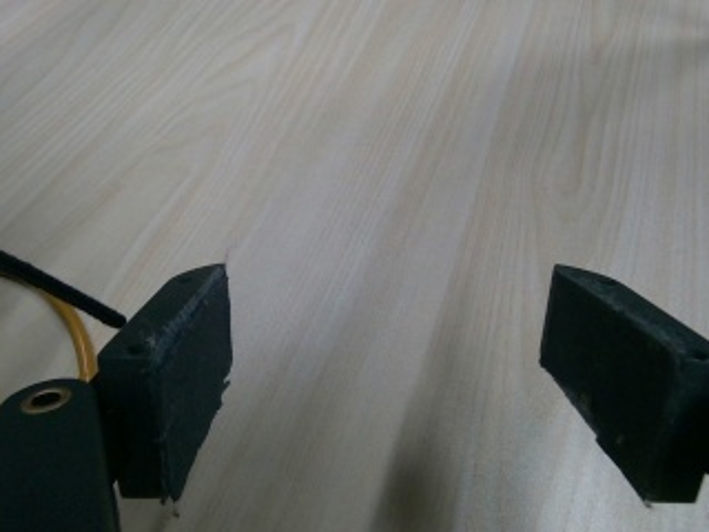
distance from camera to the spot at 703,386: 6.7 cm
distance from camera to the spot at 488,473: 14.1 cm
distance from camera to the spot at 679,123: 22.1 cm
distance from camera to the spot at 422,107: 23.5 cm
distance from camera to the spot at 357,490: 14.0 cm
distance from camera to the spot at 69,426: 6.0 cm
